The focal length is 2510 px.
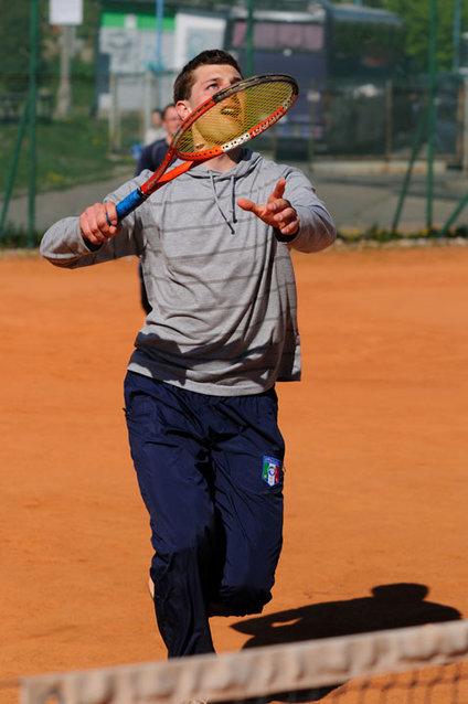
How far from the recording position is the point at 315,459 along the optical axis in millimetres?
15070

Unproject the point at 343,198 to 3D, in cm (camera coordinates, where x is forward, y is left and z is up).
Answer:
(3747, -164, 230)

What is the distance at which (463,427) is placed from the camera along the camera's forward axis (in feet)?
54.8

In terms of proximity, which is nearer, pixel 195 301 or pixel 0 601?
pixel 195 301

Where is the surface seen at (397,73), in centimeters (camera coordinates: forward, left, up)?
(3859, -252, 429)

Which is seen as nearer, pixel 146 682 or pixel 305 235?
pixel 146 682

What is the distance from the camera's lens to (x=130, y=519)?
12672mm

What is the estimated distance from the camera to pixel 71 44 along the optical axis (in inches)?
1485

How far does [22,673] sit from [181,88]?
7.09 feet

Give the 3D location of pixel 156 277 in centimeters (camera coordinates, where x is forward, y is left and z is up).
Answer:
(816, 25, 24)

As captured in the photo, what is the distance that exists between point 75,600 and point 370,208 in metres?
27.6

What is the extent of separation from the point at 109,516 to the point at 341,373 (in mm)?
7631

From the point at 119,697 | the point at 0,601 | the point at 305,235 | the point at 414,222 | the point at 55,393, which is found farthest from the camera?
the point at 414,222

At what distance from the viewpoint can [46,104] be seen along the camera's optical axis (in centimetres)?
3487

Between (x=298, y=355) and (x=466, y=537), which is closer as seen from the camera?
(x=298, y=355)

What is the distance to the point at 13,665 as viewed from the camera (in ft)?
29.6

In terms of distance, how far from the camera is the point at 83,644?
31.0 feet

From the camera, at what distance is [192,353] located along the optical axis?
7.99 m

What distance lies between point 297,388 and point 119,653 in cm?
988

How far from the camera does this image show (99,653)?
9289 mm

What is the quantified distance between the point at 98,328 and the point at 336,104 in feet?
50.3

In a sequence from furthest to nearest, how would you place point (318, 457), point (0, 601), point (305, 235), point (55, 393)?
1. point (55, 393)
2. point (318, 457)
3. point (0, 601)
4. point (305, 235)

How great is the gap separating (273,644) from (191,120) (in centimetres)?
239
